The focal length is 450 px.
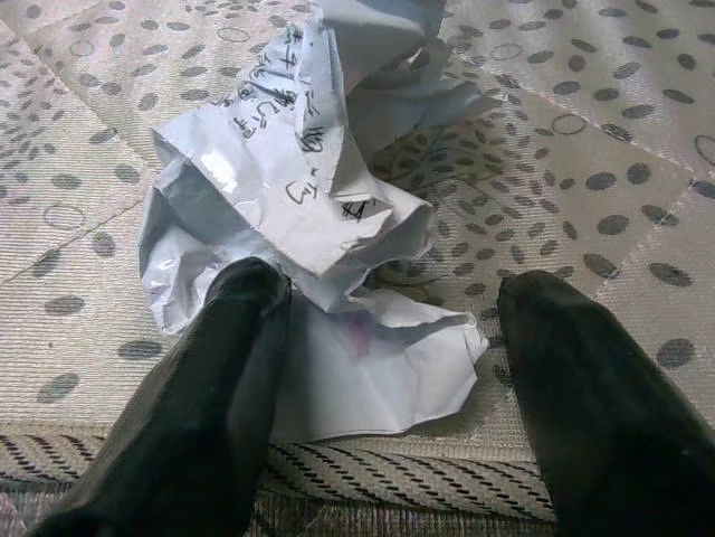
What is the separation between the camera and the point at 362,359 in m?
0.094

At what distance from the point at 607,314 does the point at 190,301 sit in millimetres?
82

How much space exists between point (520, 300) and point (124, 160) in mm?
111

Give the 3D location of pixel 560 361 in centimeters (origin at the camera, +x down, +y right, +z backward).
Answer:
(1.5, 3.3, -7.3)

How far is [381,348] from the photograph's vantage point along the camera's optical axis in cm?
9.4

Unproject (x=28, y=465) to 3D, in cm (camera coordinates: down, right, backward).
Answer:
(3.5, -5.8, -8.1)

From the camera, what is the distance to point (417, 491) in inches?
3.04

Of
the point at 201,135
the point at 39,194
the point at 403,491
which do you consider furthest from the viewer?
the point at 39,194

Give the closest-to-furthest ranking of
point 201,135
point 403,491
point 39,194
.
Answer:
point 403,491
point 201,135
point 39,194

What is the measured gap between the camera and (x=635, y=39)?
153 mm

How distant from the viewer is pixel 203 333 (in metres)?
0.070

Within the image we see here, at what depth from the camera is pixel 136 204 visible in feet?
0.391

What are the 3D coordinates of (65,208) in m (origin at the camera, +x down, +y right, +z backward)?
(-0.015, -0.076, -0.119)

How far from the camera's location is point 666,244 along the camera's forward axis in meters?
0.111

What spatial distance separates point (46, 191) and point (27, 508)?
8.0 centimetres

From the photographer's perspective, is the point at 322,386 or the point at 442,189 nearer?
the point at 322,386

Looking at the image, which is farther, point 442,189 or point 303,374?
point 442,189

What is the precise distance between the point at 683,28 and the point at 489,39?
0.065 metres

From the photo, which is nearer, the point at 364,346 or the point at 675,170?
the point at 364,346

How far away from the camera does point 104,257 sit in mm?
110

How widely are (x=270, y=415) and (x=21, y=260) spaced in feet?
0.251

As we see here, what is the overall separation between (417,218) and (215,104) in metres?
0.052

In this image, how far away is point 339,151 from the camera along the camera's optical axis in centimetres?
8.8
